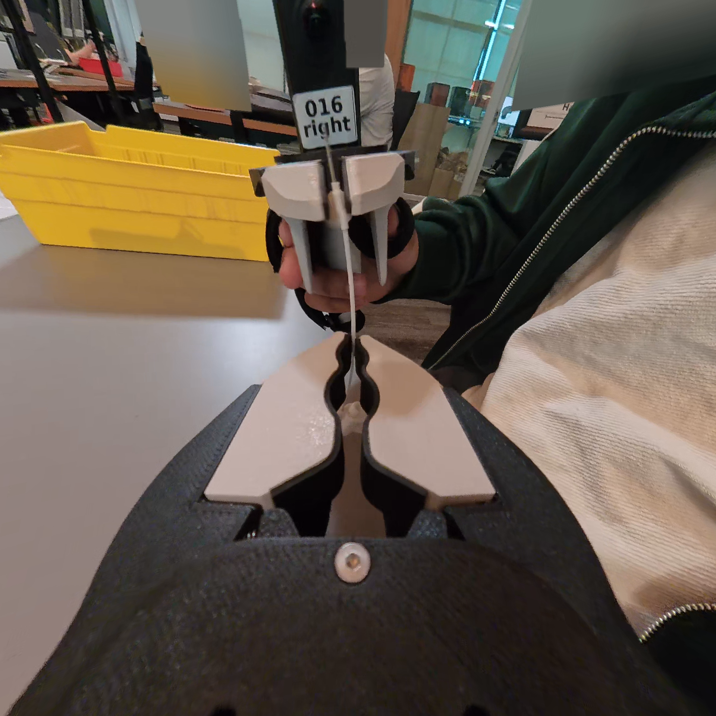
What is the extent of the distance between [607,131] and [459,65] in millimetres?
6693

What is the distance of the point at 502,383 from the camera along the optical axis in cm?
25.8

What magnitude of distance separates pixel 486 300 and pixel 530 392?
0.429ft

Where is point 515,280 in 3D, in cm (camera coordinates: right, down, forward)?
(14.9, -7.3, 28.4)

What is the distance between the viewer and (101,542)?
0.491 ft

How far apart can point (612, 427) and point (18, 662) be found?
12.09 inches

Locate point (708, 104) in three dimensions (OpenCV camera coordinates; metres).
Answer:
(0.188, -0.136, 0.161)

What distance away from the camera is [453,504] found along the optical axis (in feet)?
0.207

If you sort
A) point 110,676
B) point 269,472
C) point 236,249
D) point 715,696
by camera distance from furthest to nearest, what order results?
point 236,249 → point 715,696 → point 269,472 → point 110,676

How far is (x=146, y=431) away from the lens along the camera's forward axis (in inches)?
7.78

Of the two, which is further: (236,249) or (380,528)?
(236,249)

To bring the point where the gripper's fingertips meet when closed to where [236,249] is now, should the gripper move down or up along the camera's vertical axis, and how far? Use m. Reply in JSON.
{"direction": "up", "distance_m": 0.131}

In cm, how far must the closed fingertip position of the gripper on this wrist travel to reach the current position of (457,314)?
26.8

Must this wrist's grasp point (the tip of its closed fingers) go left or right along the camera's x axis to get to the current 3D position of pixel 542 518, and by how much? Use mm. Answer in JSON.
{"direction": "right", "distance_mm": 38}

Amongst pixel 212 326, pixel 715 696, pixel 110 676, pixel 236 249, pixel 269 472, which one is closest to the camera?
pixel 110 676

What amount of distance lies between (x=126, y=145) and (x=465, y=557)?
650mm

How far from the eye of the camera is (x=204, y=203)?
13.54 inches

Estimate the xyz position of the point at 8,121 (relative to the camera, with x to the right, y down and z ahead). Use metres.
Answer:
(-2.436, -1.647, 2.091)

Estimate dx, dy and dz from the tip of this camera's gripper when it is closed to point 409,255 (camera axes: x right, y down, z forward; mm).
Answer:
(45, -77, 107)

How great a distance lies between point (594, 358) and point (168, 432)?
29.8 centimetres

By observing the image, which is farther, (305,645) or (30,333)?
(30,333)

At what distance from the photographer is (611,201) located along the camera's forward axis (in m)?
0.218

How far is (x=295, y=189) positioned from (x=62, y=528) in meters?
0.198

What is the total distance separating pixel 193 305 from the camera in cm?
30.9

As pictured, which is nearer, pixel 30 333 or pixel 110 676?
pixel 110 676

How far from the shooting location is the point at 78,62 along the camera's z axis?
268.2 cm

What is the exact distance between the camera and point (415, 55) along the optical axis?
15.979 ft
